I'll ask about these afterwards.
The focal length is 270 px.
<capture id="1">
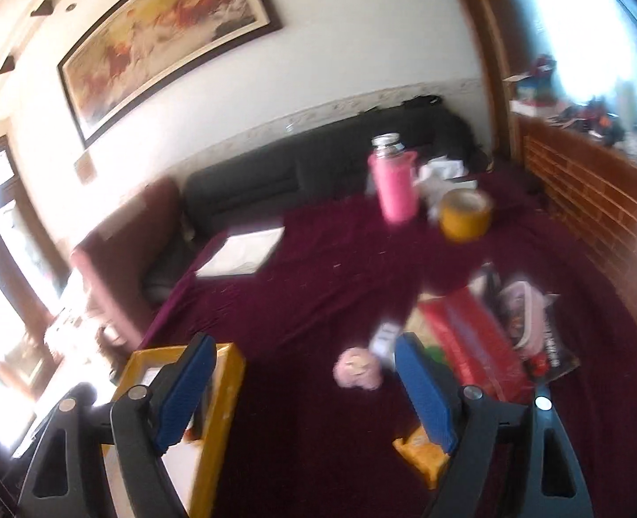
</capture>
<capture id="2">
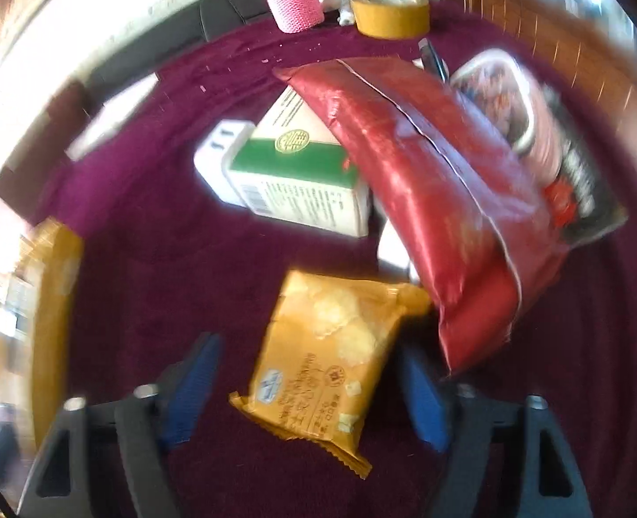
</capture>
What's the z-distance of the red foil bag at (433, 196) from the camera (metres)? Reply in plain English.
Roughly 0.08 meters.
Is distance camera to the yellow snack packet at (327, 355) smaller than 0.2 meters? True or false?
true
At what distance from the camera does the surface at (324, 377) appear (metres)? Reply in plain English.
Around 0.09 meters.
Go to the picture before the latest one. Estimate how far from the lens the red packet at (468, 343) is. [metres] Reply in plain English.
0.23 meters or so.
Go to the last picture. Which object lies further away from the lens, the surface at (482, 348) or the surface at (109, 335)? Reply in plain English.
That's the surface at (109, 335).
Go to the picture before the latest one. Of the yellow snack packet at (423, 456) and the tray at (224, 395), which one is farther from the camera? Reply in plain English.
Looks like the tray.
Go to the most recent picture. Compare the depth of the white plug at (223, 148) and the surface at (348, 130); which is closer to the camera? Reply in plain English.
It looks like the surface at (348, 130) is nearer.
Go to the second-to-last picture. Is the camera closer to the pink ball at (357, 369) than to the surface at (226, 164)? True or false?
true
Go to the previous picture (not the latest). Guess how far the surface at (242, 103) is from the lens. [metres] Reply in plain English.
The surface at (242, 103) sits about 1.46 meters away.
